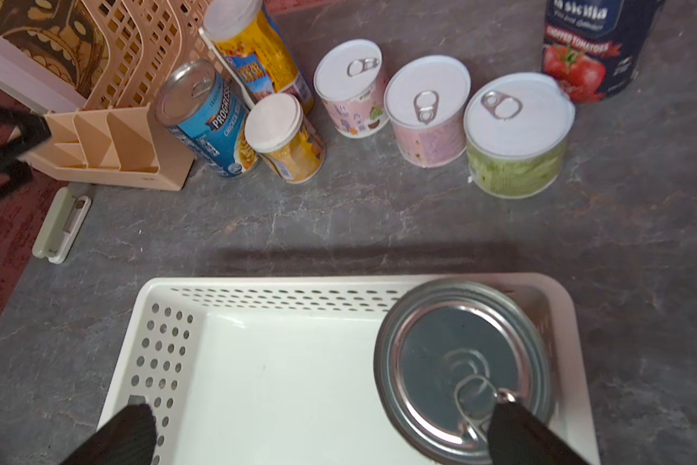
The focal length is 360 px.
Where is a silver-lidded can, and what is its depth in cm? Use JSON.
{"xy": [460, 345], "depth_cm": 19.1}
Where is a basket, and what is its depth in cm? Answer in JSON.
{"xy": [284, 463], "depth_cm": 30.6}
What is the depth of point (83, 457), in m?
0.074
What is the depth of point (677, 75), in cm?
30.3
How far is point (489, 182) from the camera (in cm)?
31.5
